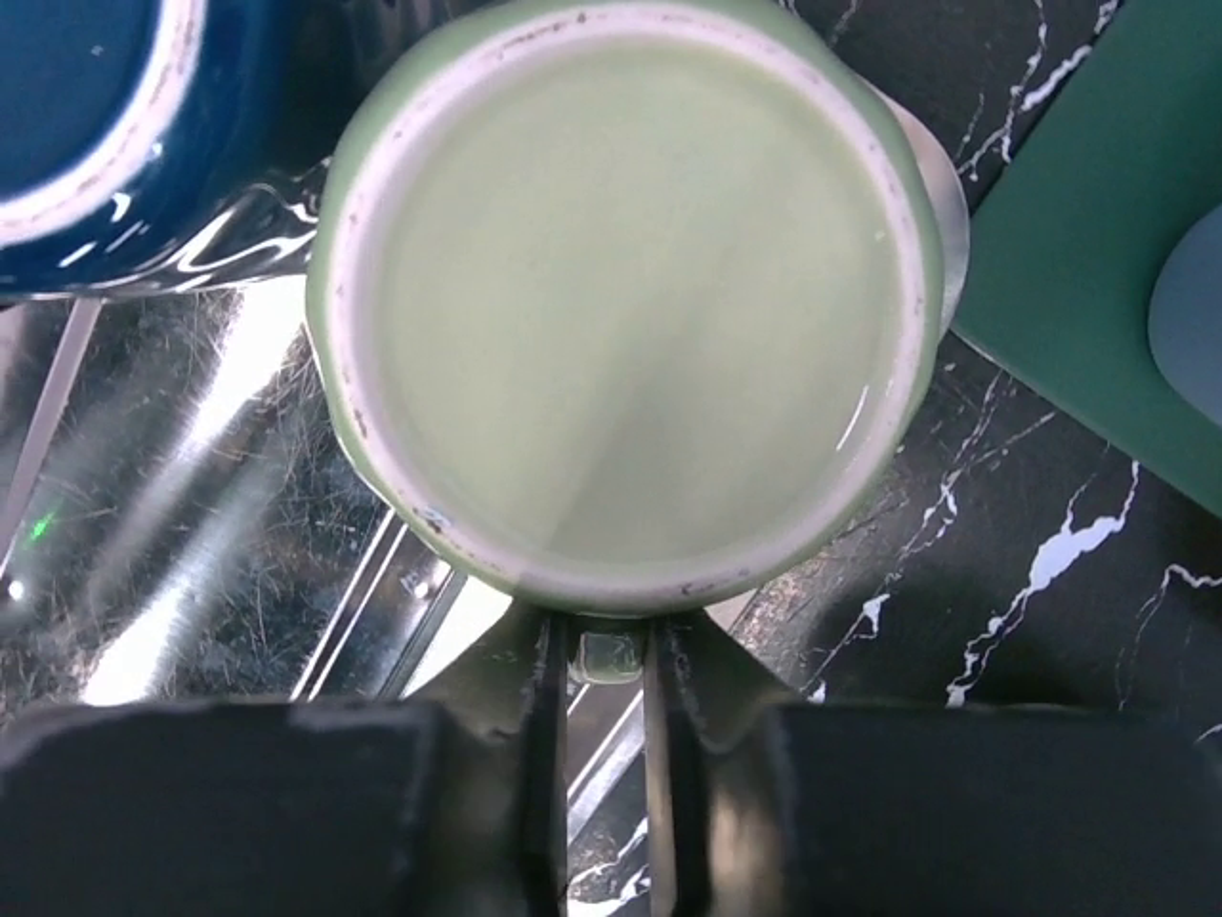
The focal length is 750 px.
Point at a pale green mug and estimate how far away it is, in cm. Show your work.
Position in the image: (621, 287)
Edges: (306, 307), (942, 307)
Span in pixels = 942 − 306 = 636 px
Actual span ≈ 8.0 cm
Distance from the camera = focal length × actual span / span in pixels = 750 × 8.0 / 636 = 9.4 cm
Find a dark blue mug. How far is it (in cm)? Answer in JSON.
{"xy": [77, 115], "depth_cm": 8.1}
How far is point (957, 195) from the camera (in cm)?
16.1
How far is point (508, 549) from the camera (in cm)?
9.7
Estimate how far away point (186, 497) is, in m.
0.186
